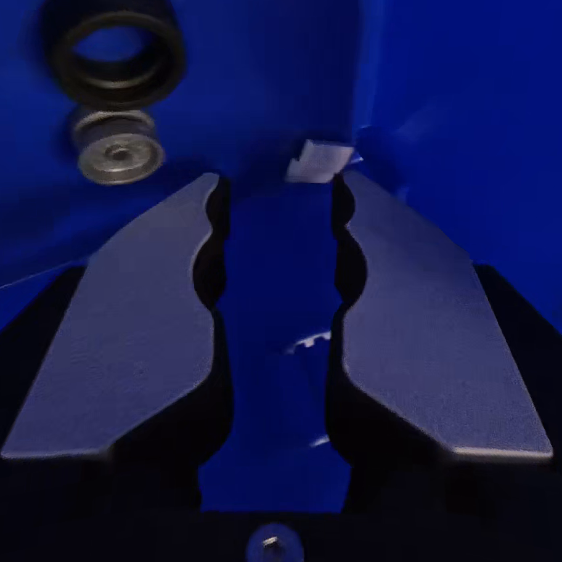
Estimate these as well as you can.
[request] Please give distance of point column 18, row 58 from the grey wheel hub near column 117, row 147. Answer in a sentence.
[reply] The segment joining point column 18, row 58 and the grey wheel hub near column 117, row 147 has a length of 2.4cm.
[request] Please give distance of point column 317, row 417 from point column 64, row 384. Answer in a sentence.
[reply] The segment joining point column 317, row 417 and point column 64, row 384 has a length of 8.2cm.
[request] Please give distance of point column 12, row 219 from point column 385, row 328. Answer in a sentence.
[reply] The segment joining point column 12, row 219 and point column 385, row 328 has a length of 10.2cm.
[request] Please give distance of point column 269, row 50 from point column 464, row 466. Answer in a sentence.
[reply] The segment joining point column 269, row 50 and point column 464, row 466 has a length of 8.6cm.
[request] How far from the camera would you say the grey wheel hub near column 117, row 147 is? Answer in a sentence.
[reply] The z-distance from the camera to the grey wheel hub near column 117, row 147 is 10.2cm.
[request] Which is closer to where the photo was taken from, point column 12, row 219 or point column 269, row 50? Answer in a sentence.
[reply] Between point column 12, row 219 and point column 269, row 50, the one that comes first in depth is point column 269, row 50.
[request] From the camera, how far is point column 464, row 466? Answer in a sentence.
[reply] The camera is separated from point column 464, row 466 by 6.6cm.
